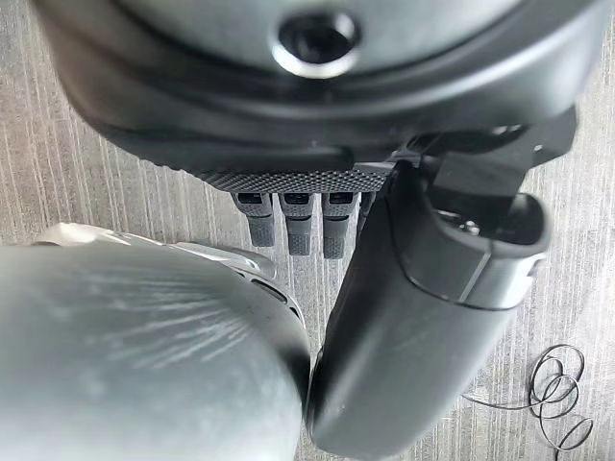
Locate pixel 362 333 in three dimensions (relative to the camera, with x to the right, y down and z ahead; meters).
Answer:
(0.009, 0.021, 0.066)

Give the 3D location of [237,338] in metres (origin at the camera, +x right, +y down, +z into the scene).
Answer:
(-0.021, 0.025, 0.074)

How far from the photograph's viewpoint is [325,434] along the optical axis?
0.272 ft

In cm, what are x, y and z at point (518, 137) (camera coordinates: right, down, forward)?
(3.3, -1.7, 4.9)

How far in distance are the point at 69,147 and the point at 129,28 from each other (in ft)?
2.192

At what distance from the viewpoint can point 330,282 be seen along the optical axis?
61.0 cm

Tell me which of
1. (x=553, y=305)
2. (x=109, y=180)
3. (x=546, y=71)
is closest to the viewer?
(x=546, y=71)

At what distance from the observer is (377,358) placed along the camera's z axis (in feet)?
0.214

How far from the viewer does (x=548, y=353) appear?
2.542 ft

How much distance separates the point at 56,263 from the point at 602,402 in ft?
4.338

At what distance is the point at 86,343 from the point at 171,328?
1.5 cm

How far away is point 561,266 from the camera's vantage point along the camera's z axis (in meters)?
0.729

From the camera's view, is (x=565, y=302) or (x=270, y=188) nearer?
(x=270, y=188)

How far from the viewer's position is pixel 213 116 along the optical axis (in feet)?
0.156

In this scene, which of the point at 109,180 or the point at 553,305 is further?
the point at 553,305

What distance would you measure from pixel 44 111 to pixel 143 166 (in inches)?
7.41

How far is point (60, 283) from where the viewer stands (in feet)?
0.190

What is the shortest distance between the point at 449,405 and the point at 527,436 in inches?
41.65

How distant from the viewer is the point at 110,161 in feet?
1.765

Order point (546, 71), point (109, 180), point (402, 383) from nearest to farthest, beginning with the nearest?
point (546, 71) → point (402, 383) → point (109, 180)

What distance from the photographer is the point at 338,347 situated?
0.073m

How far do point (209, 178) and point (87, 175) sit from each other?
618mm

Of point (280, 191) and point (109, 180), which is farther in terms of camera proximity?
point (109, 180)
